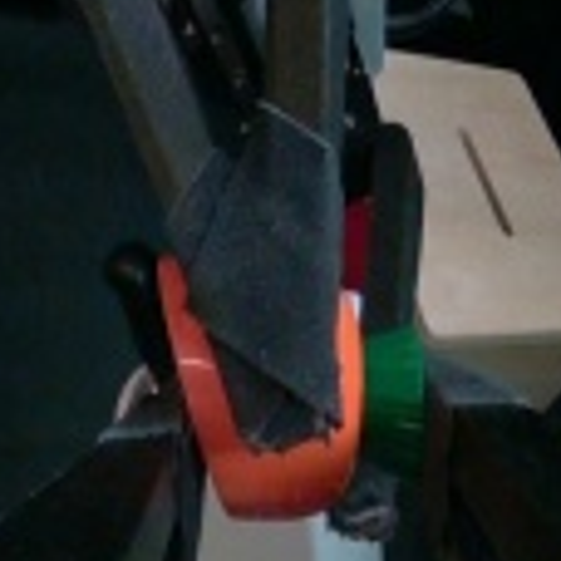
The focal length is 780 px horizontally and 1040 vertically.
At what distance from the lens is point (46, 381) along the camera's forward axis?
361 millimetres

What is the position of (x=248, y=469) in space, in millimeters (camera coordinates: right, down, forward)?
(-5, 21, 114)

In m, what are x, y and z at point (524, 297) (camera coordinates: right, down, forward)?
(0.116, 0.006, 0.371)

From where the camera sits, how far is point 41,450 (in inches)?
13.42

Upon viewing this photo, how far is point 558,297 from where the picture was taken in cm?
38.2

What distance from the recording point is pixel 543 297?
1.238ft

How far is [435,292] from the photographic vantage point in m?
0.347

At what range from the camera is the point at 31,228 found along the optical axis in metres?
0.405

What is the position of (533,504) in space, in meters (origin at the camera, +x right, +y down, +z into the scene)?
(0.029, 0.020, 0.090)

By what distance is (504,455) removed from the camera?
0.329 feet

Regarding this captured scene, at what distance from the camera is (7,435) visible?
1.107 ft

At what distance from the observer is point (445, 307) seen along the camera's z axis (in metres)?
0.344
